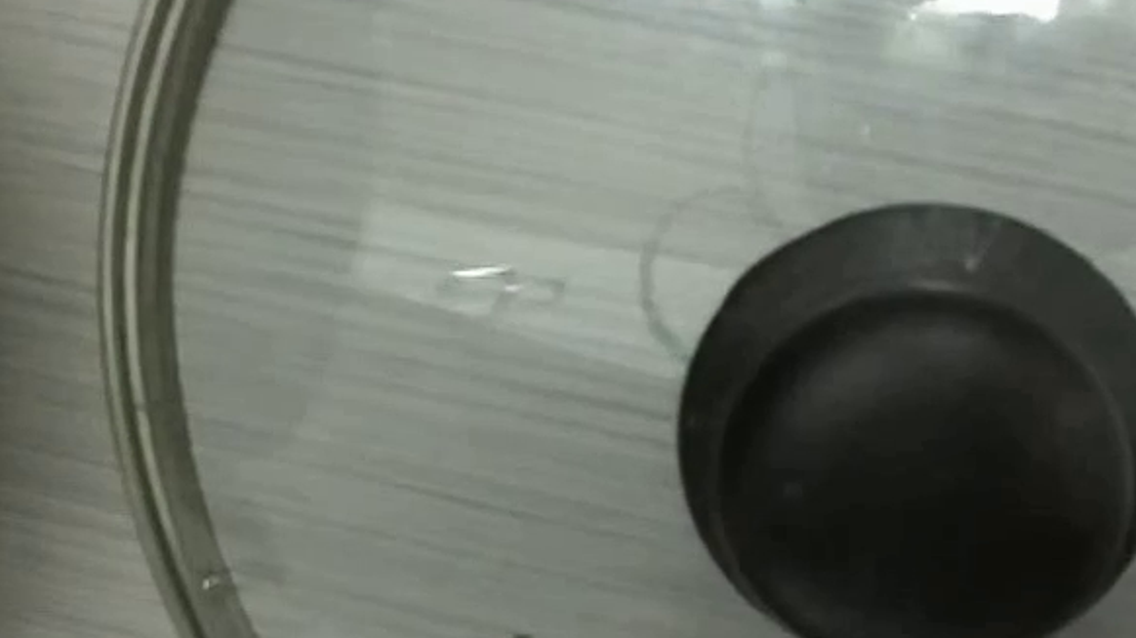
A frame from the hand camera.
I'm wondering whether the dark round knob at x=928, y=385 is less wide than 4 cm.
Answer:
no
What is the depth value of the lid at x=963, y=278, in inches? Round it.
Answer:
The lid at x=963, y=278 sits about 6 in away.
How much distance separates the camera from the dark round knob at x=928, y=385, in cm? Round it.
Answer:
Depth: 15 cm.
